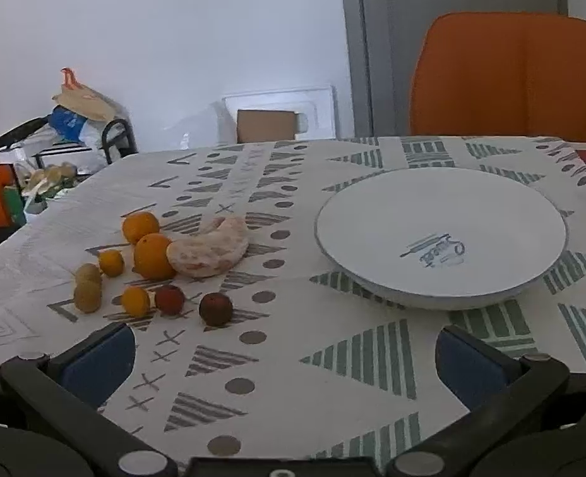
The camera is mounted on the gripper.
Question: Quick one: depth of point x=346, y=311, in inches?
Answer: The camera is 13.3 inches from point x=346, y=311.

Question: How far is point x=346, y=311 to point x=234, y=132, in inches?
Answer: I get 64.3 inches.

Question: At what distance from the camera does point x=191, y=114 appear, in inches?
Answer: 70.7 inches from the camera.

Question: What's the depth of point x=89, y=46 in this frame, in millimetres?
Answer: 1842 millimetres from the camera.

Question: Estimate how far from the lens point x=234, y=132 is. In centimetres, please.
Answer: 187.5 centimetres, roughly.

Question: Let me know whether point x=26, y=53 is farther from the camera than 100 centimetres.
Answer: yes

